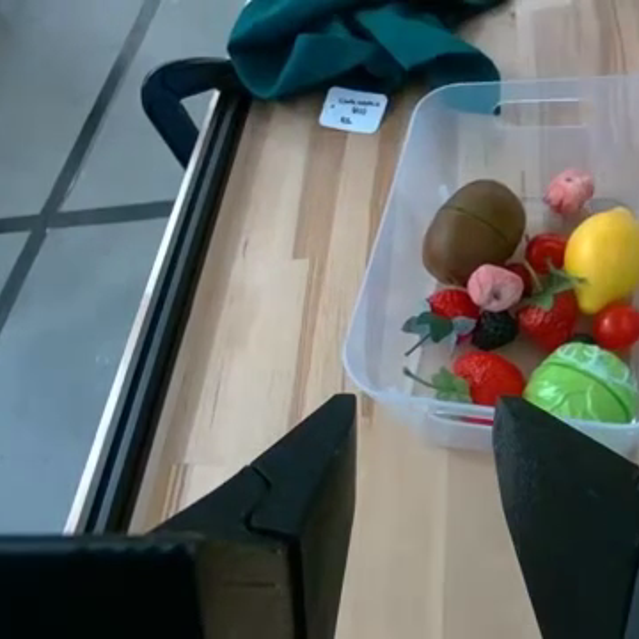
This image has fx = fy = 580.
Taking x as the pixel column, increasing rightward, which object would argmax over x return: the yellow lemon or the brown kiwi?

The yellow lemon.

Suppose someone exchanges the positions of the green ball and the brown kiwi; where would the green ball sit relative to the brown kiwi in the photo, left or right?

Left.

